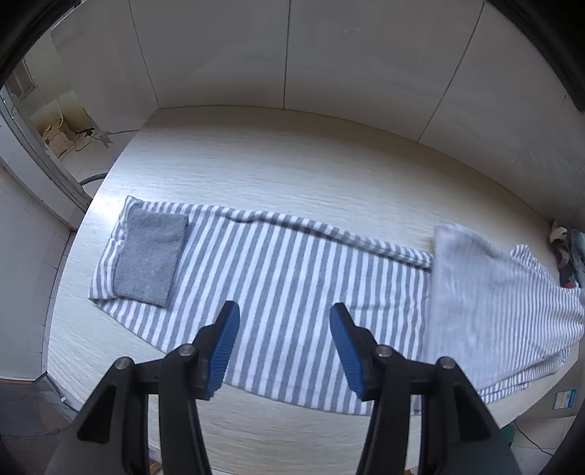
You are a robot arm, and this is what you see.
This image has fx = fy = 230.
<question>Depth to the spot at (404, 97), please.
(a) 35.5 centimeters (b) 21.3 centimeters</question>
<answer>(b)</answer>
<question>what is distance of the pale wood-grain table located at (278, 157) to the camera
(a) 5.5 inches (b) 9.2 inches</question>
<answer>(b)</answer>
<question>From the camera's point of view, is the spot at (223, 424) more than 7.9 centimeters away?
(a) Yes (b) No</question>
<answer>(a)</answer>
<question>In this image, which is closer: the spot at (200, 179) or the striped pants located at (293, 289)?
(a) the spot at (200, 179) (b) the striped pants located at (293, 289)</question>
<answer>(b)</answer>
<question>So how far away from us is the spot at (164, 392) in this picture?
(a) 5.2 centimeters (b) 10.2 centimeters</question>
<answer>(a)</answer>
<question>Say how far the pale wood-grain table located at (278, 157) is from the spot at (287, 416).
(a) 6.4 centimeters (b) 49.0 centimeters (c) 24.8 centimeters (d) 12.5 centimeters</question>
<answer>(c)</answer>
